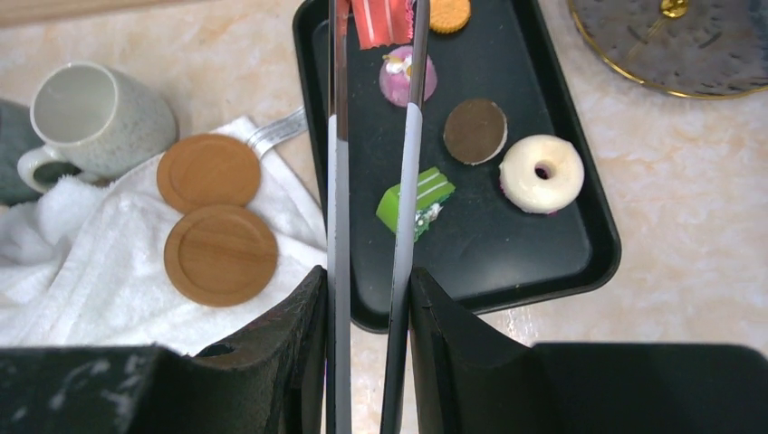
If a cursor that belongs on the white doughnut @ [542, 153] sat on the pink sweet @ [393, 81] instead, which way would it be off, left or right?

Left

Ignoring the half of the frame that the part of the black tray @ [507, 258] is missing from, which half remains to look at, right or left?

Right

